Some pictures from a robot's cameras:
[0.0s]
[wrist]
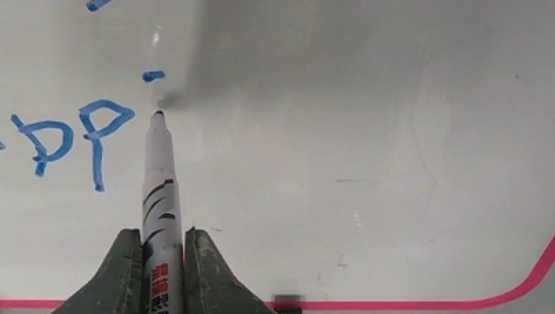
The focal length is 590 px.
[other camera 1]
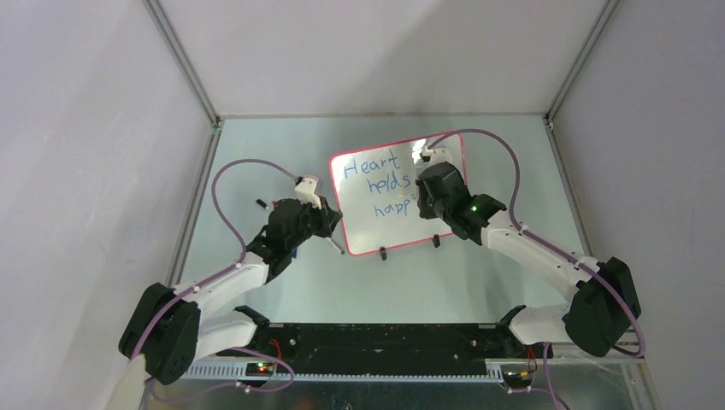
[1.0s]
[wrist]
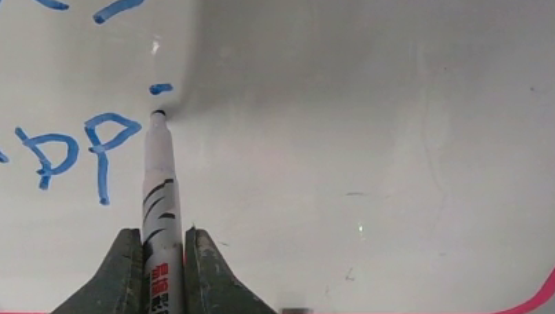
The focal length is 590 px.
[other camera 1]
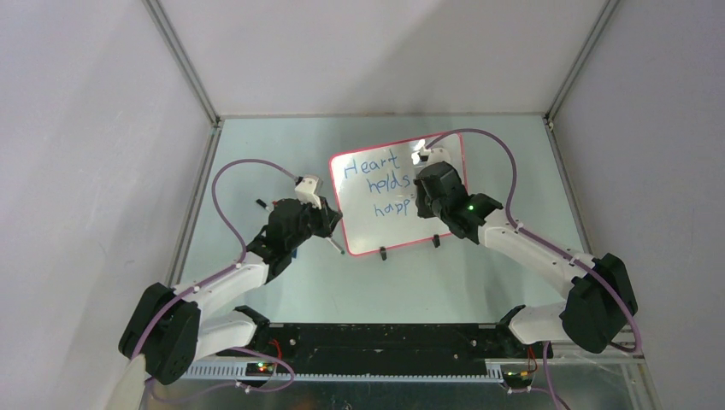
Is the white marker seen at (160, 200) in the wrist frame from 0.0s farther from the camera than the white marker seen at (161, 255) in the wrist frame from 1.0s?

Yes.

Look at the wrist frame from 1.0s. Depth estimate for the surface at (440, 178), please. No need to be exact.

Approx. 21 cm.

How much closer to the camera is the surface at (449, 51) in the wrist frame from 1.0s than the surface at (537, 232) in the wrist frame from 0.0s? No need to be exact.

7 cm.

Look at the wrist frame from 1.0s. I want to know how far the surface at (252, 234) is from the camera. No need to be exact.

Approx. 23 cm.

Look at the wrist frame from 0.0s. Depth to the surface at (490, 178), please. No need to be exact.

Approx. 22 cm.

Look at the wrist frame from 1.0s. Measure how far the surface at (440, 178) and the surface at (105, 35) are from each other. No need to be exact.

Approx. 12 cm.

